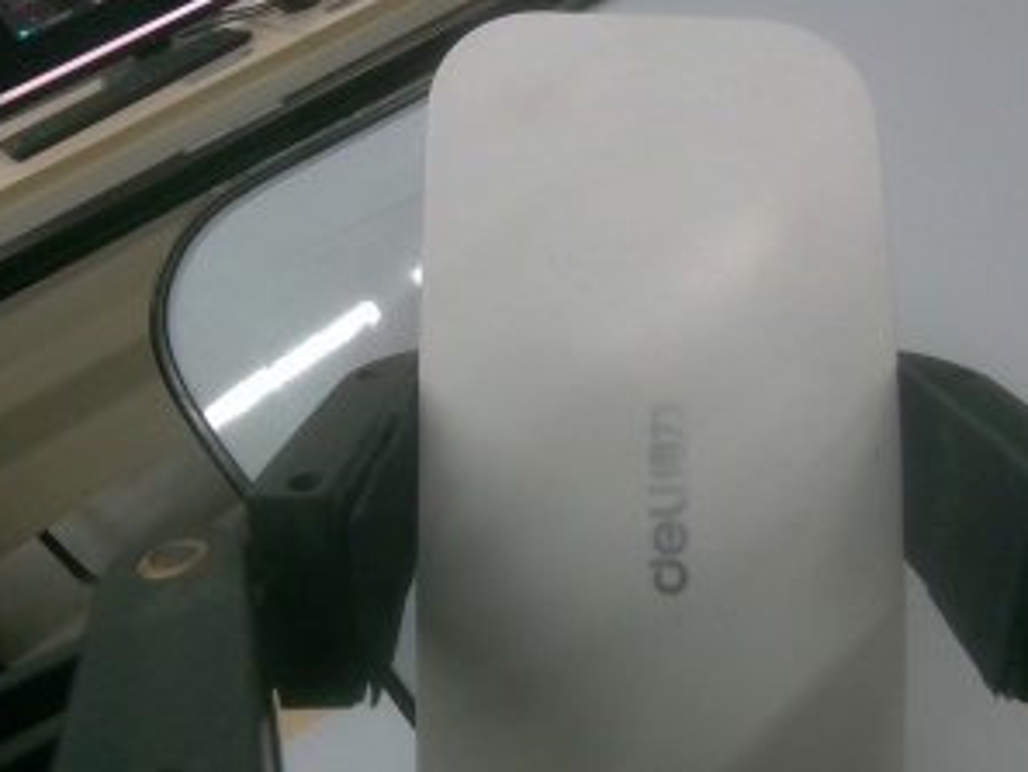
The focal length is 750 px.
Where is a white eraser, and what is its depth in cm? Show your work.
Pixel: (659, 569)
Endpoints: (424, 392), (894, 392)
Apparent size = 894 - 424 = 470 px
Actual size ~ 5.9 cm
Depth = focal length * actual size / apparent size = 750 * 5.9 / 470 = 9.4 cm
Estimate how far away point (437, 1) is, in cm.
138.6
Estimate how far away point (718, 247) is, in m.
0.096
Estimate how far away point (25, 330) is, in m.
1.196
